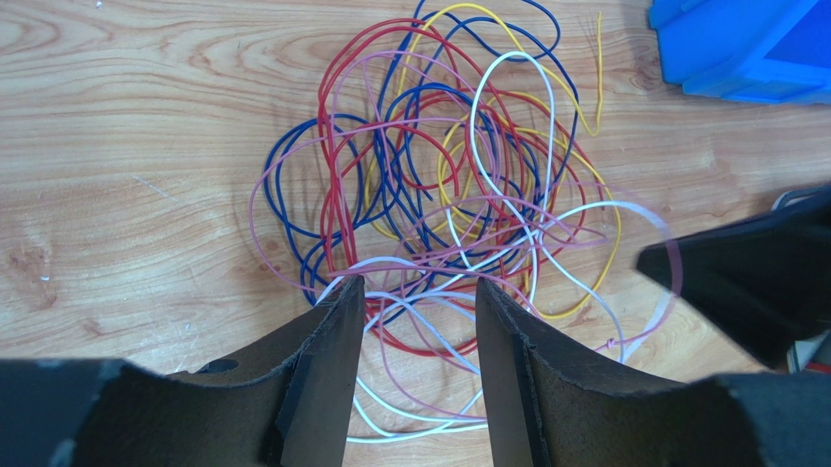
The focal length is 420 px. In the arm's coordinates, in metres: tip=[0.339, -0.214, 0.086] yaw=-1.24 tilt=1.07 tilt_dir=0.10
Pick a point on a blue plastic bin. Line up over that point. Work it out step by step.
Blue plastic bin: pixel (743, 47)
Spot straight below the gripper: (364, 293)
Offset right in the picture ≈ 0.215 m
Offset up in the picture ≈ 0.152 m
Picture right, in the arm's axes = (cos(yaw), sin(yaw)) = (cos(-1.24), sin(-1.24)) = (0.325, -0.946)
Picture up, in the arm's axes = (-sin(yaw), cos(yaw)) = (0.946, 0.325)
Move = offset right · picture right + offset up · picture up = 0.215 · (0.325, -0.946) + 0.152 · (0.946, 0.325) = (0.214, -0.154) m
Target = tip + move = (0.339, -0.214) + (0.214, -0.154) = (0.553, -0.368) m
Distance to move = √(0.214² + (-0.154)²) = 0.264 m
Already lined up (within 0.02 m)? 0.264 ≥ 0.02, so no
